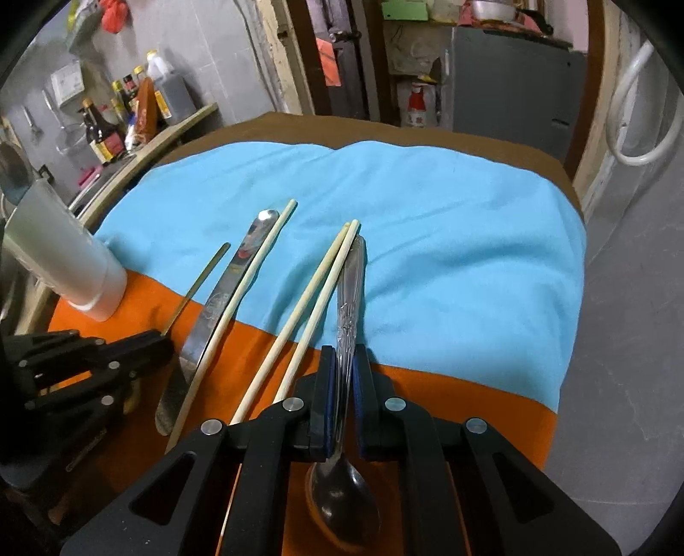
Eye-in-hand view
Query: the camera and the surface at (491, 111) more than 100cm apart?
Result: no
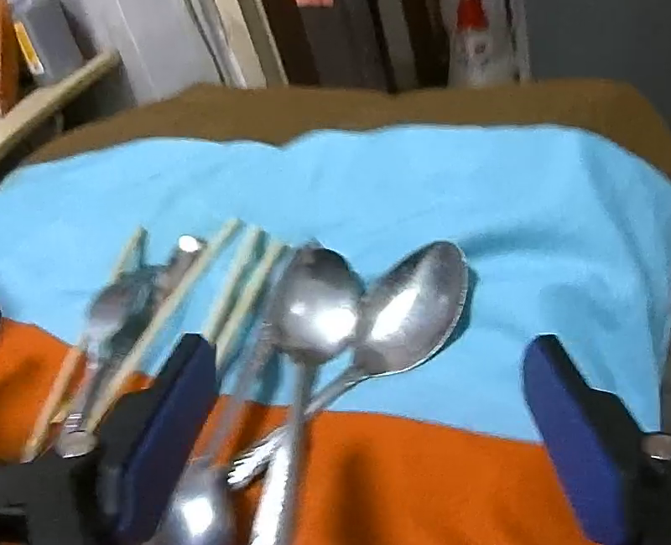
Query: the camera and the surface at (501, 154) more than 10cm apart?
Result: yes
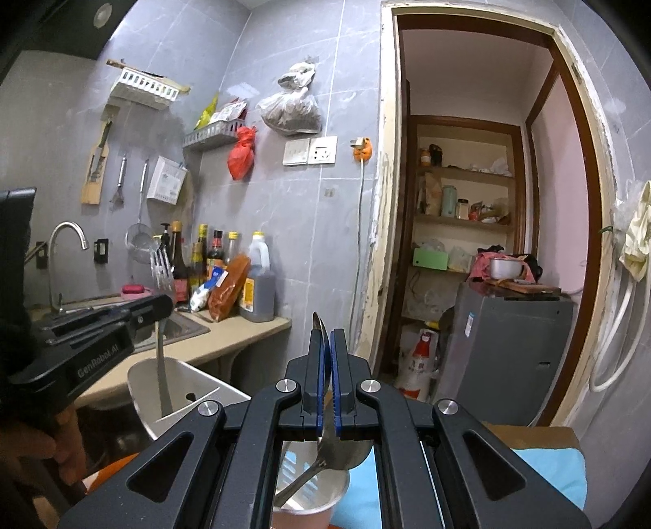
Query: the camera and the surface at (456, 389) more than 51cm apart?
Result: yes
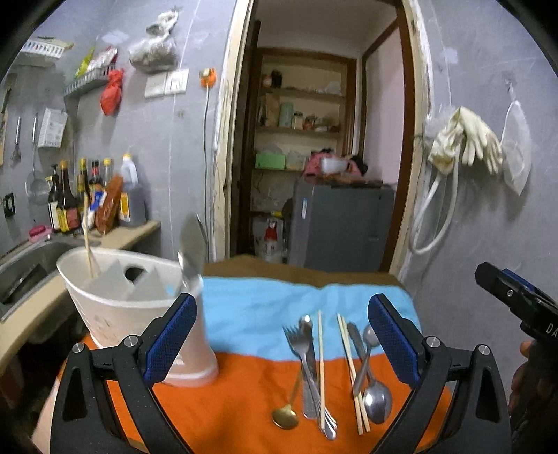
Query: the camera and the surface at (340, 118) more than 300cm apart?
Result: no
